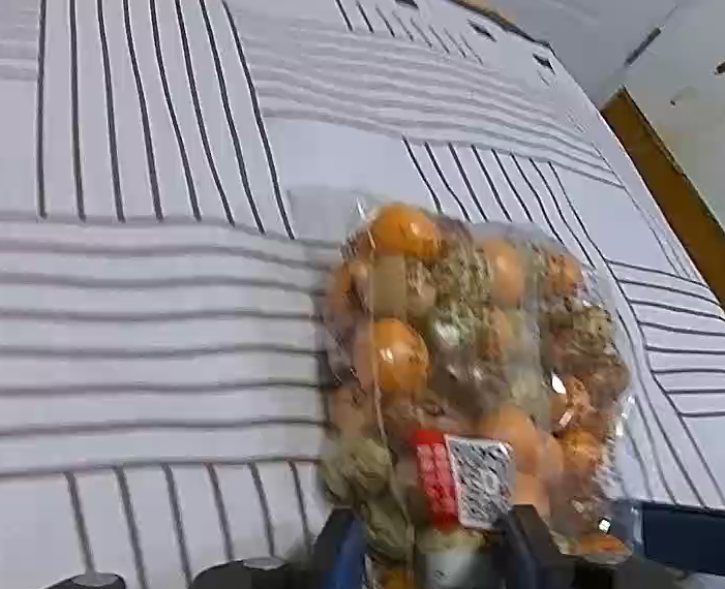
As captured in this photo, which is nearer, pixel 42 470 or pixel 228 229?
pixel 42 470

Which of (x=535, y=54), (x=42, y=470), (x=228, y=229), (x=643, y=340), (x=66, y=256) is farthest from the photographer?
(x=535, y=54)

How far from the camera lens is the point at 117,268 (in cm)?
18.7

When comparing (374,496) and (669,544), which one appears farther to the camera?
(669,544)

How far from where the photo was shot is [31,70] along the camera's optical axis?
217 millimetres

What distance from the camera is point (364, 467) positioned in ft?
0.535

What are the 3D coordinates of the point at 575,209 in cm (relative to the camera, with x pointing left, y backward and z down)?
(-9.0, -32.0, -3.7)

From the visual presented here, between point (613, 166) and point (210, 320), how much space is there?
0.906ft

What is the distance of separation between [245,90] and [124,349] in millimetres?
123

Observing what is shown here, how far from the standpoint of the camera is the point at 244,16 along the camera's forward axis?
297 millimetres

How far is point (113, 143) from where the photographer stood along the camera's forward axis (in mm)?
215

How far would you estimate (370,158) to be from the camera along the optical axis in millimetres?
272

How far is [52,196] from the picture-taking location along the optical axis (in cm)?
19.1

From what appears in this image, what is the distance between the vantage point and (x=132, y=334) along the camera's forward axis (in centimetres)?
17.7

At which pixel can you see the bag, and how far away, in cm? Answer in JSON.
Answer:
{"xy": [470, 352], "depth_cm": 18.3}

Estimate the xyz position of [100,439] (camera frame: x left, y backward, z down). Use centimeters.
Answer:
(5.6, -15.6, 3.0)

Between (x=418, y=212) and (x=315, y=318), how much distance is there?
0.040 meters

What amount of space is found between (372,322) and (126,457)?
6.5 cm
